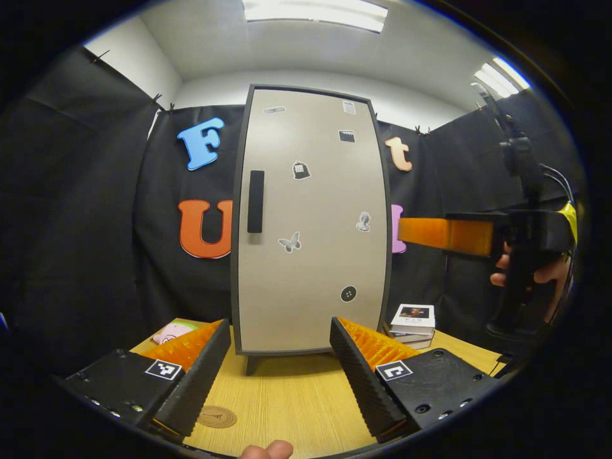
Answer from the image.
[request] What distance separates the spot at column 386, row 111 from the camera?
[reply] Approx. 43.0 in.
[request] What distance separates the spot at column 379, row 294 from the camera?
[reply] Approx. 17.8 in.
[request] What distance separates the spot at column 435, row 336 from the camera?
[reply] Approx. 21.2 in.
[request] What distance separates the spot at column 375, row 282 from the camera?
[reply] Approx. 17.9 in.
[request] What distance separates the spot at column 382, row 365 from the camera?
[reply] Approx. 2.9 in.
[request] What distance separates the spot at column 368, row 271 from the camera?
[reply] Approx. 17.8 in.
